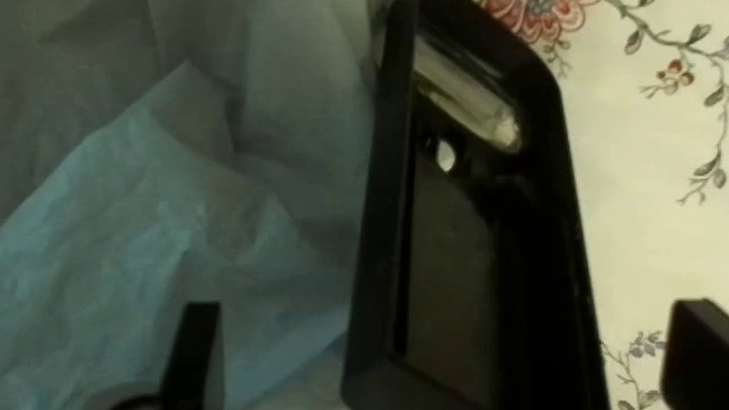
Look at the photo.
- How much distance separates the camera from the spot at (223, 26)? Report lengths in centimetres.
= 21.2
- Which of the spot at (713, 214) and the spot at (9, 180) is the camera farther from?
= spot at (713, 214)
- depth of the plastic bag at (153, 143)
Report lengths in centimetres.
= 18.4
